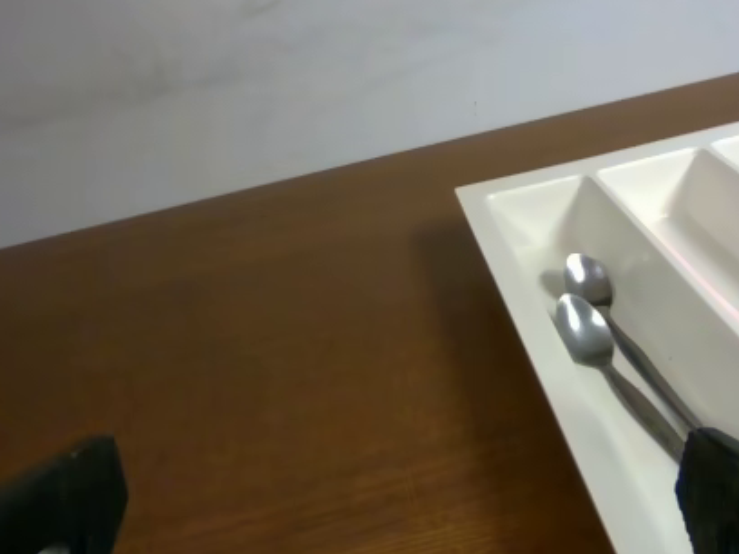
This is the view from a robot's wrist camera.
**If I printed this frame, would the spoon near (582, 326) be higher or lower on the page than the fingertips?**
The spoon near (582, 326) is higher in the frame.

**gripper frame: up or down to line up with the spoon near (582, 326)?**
It's down in the gripper's frame.

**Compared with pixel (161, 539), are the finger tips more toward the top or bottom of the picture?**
The finger tips are nearer the top of the picture than pixel (161, 539).

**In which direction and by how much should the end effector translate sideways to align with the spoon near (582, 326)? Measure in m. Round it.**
0.10 metres right, approximately.

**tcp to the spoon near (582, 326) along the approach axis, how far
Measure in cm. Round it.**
20 centimetres.

